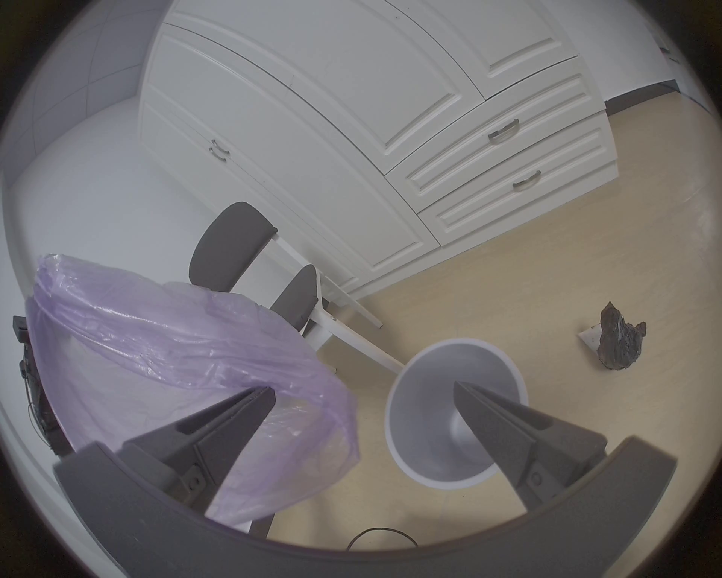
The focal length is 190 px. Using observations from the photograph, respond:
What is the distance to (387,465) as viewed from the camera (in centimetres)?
43.7

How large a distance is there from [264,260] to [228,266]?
50.4cm

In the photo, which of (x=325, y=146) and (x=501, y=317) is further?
(x=325, y=146)

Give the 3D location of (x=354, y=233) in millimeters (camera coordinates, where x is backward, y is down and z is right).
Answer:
(-827, -243, -27)

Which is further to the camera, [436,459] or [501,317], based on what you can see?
[501,317]

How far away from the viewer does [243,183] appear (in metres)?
0.735

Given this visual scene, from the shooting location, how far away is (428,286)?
2.669 ft

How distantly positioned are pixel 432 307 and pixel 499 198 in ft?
1.535

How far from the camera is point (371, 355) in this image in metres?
0.450

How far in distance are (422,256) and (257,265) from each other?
0.934m

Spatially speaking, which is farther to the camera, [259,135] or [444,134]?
[259,135]

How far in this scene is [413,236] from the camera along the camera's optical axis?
76.9cm

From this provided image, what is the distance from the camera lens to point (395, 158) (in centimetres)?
55.2

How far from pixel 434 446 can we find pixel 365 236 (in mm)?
759

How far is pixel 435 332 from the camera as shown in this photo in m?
0.641

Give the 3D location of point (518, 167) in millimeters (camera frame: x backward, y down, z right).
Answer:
(-447, -385, 497)

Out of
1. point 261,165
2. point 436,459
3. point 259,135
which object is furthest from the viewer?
point 261,165

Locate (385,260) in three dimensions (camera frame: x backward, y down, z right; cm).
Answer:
(-90.9, -13.5, 11.4)

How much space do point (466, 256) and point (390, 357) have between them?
1.765 ft

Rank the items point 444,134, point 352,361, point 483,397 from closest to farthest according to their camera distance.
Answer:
point 483,397
point 444,134
point 352,361

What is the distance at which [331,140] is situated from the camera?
0.550 m

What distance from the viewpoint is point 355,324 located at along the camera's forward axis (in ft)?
3.474

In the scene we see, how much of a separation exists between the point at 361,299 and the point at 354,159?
778 mm
